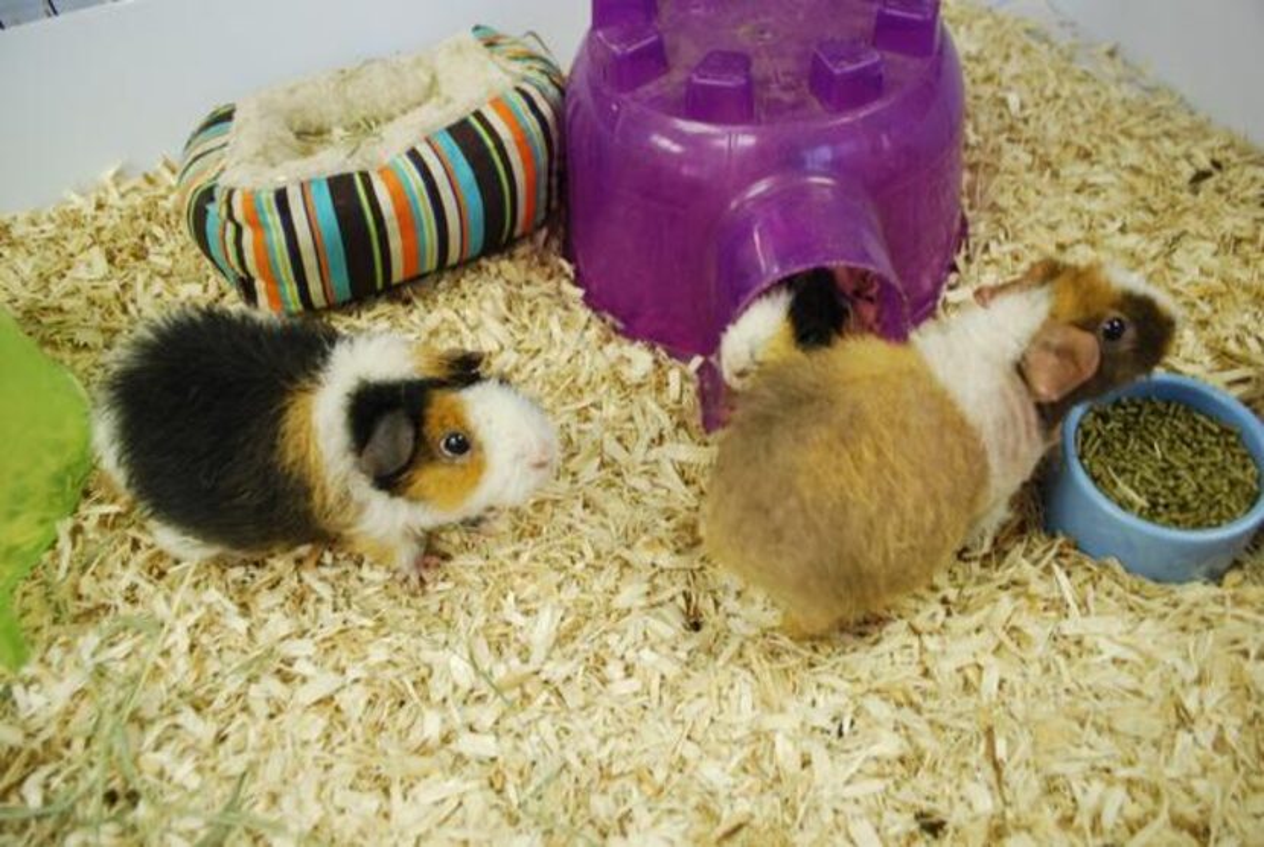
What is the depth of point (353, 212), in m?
0.685
